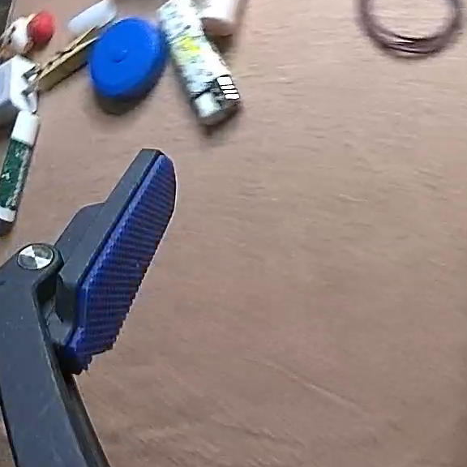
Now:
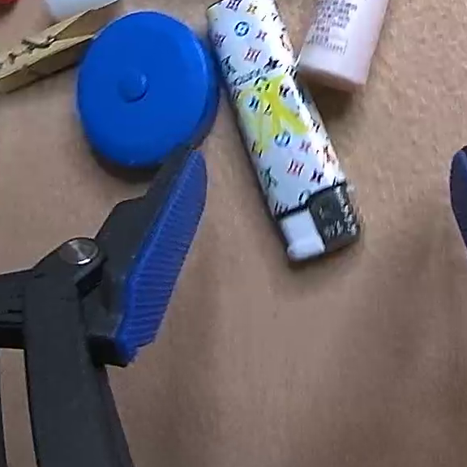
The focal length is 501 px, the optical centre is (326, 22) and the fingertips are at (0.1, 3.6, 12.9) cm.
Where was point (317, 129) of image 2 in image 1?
[211, 52]
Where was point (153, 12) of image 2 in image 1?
[129, 18]
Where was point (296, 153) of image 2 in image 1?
[200, 64]
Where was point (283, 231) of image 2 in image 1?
[197, 107]
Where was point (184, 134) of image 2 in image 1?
[147, 70]
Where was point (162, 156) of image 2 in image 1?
[134, 86]
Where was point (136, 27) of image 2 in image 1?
[120, 26]
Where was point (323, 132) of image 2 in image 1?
[215, 53]
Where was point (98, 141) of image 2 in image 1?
[100, 87]
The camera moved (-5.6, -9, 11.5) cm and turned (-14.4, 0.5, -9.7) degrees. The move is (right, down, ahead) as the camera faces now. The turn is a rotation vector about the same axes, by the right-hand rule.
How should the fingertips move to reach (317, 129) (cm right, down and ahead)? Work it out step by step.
Same point in image 1: (211, 52)
Lens distortion: small
Without the rotation = (211, 52) rotated by (14.4, -0.5, 9.7) degrees = (211, -96)
Parallax in y = -96 − 129 = -225 px
Pixels from centre = -96 − 22 = -118 px
Depth = (focal length × move down − pixels from centre × move ahead) / parallax = (501 × (-9) − (-118) × 11.5) / (-225) = (-4509 − (-1357)) / (-225) = -3152 / (-225) = 14.0 cm
Right of the camera = (x − centre x) × depth / focal length = (317 − 326) × 14.0 / 501 = -0.3 cm
Down from the camera = (y − centre y) × depth / focal length = (129 − 22) × 14.0 / 501 = 3.0 cm
Offset = (right, down, depth) − fingertips = (-0.3, 3.0, 14.0) − (0.1, 3.6, 12.9) = (-0.4, -0.6, 1.1) cm
Is that point where the fingertips would close? maybe
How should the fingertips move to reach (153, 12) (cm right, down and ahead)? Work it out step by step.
Same point in image 1: (129, 18)
Lens distortion: large, but it has little effect on this depth
Without the rotation = (129, 18) rotated by (14.4, -0.5, 9.7) degrees = (130, -146)
Parallax in y = -146 − 12 = -158 px
Pixels from centre = -146 − 22 = -168 px
Depth = (focal length × move down − pixels from centre × move ahead) / parallax = (501 × (-9) − (-168) × 11.5) / (-158) = (-4509 − (-1932)) / (-158) = -2577 / (-158) = 16.3 cm
Right of the camera ≈ -5.9 cm
Down from the camera ≈ -0.3 cm
Offset = (right, down, depth) − fingertips = (-5.9, -0.3, 16.3) − (0.1, 3.6, 12.9) = (-6.0, -3.9, 3.4) cm
Is that point where the fingertips would close? no
